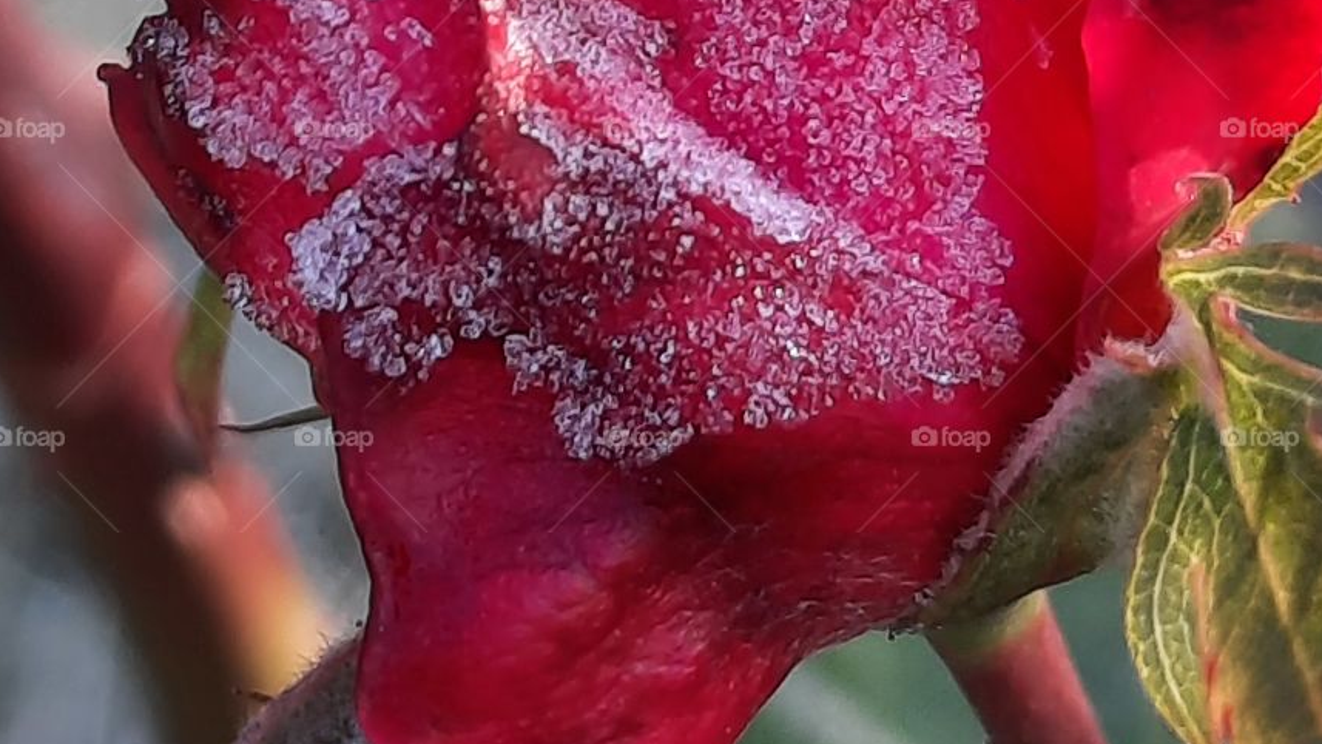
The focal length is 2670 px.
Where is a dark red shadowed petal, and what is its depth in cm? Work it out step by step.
Position in the image: (617, 590)
Endpoints: (363, 673), (1032, 412)
Span in pixels = √((1032 - 363)² + (673 - 412)²) = 718 px
Actual span ≈ 2.5 cm
Distance from the camera = focal length × actual span / span in pixels = 2670 × 2.5 / 718 = 9.3 cm
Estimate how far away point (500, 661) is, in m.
0.091
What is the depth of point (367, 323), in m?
0.091
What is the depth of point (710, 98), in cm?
8.9
